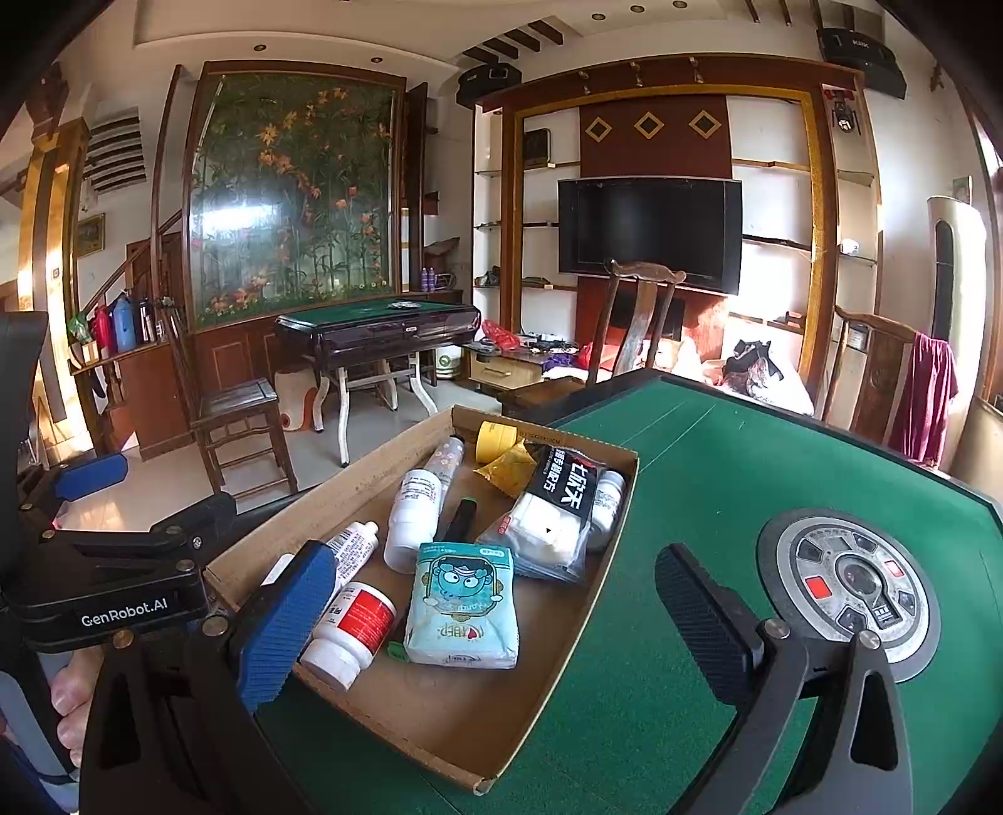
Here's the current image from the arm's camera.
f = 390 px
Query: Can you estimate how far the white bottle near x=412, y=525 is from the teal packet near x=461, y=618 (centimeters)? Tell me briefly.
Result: The distance is about 8.3 centimeters.
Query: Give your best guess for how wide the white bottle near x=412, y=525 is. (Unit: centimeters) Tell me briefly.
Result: Looks like 3.2 centimeters.
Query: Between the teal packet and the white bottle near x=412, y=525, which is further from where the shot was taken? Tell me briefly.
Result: That's the white bottle.
